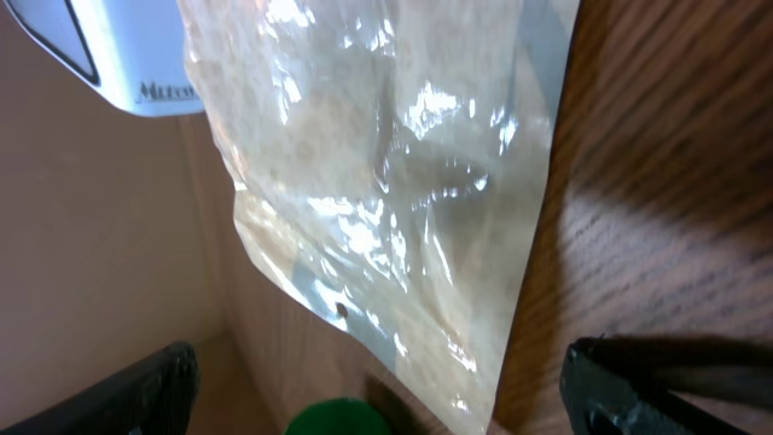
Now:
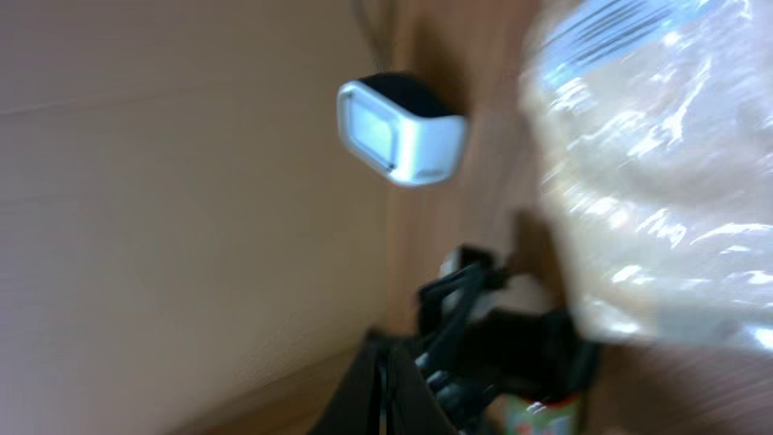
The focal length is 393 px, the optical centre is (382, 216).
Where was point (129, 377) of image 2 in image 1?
out of view
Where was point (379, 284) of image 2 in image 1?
[203, 273]
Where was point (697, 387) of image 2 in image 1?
out of view
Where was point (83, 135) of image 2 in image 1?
out of view
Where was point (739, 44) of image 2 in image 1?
out of view
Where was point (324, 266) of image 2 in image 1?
[96, 254]
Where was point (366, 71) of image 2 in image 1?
out of view
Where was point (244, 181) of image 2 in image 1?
out of view
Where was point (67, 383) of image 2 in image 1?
out of view
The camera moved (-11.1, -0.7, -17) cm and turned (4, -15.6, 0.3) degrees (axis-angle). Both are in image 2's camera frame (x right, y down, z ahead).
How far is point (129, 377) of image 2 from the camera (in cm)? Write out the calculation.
Same point in image 1: out of view, so can't triangulate
Estimated depth ≈ 72.6 cm
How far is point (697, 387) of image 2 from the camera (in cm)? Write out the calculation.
Same point in image 1: out of view, so can't triangulate
Estimated depth ≈ 25.1 cm
